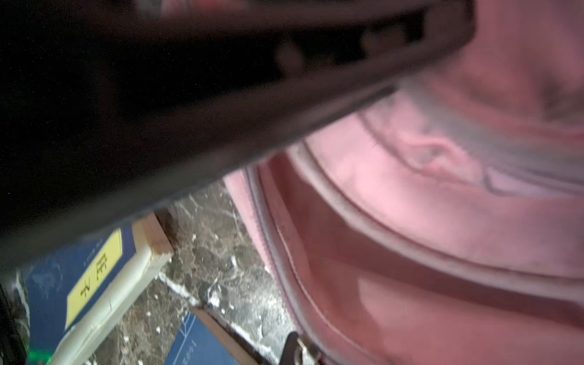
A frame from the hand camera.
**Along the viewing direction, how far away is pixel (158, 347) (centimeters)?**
19.5 cm

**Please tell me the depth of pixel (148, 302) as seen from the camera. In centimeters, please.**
20.7 cm

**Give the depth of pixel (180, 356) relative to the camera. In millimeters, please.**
171 mm

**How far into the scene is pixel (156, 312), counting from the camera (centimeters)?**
20.1 cm

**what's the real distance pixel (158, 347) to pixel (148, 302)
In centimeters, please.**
3.5 cm

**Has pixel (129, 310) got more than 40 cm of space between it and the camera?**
No

